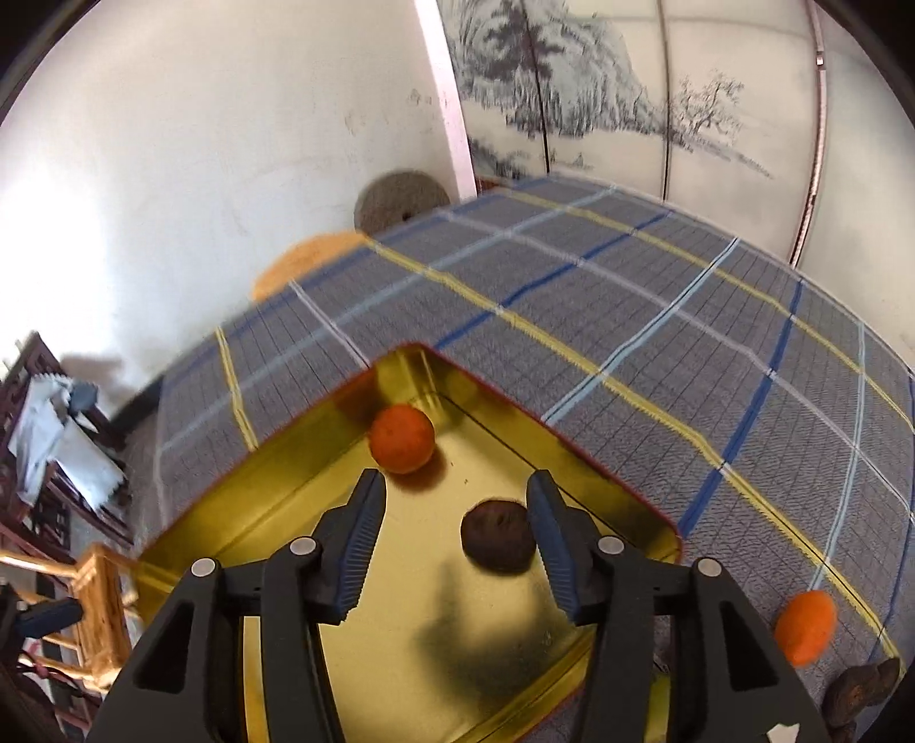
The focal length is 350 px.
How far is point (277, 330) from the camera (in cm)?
32.5
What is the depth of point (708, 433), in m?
0.175
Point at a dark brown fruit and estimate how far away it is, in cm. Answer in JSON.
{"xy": [497, 538], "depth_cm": 14.4}
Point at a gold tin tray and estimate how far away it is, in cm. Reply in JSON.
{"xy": [446, 651], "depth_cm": 13.1}
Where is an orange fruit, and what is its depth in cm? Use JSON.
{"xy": [401, 434], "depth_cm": 18.0}
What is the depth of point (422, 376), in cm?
20.7
